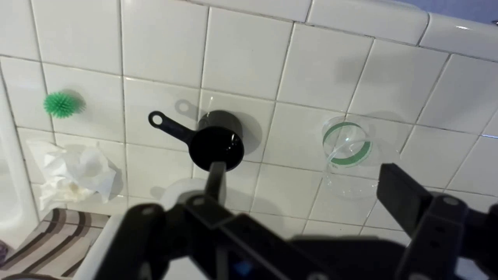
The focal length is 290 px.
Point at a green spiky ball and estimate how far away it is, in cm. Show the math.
Location: (61, 105)
Edge pixels: (61, 92), (61, 118)
Span in pixels = 118 - 92 = 26 px
Physical span ≈ 3.6 cm
Distance = focal length × physical span / span in pixels = 290 × 3.6 / 26 = 40.2 cm
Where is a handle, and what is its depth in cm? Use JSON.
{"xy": [175, 128], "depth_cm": 37.6}
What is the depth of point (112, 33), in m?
0.38
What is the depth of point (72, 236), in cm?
48.1
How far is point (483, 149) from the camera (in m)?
0.47
